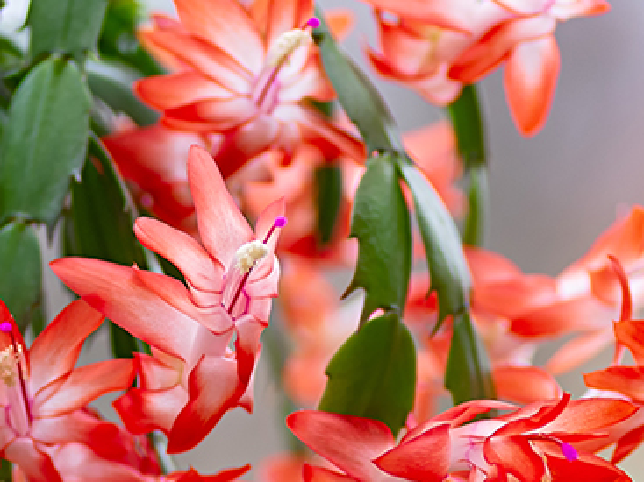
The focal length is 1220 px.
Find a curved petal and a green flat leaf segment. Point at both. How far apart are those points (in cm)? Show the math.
Curved petal: pixel (127, 302), depth ~ 26.9 cm
Green flat leaf segment: pixel (44, 141), depth ~ 30.5 cm
Gap in the image plane ~ 4.7 cm
Depth gap = 30.5 - 26.9 = 3.6 cm
Distance = sqrt(gap in the image plane**2 + depth gap**2) = sqrt(4.7**2 + 3.6**2) = 5.9 cm
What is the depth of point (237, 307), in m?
0.27
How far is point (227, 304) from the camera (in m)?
0.27
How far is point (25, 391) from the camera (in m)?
0.28
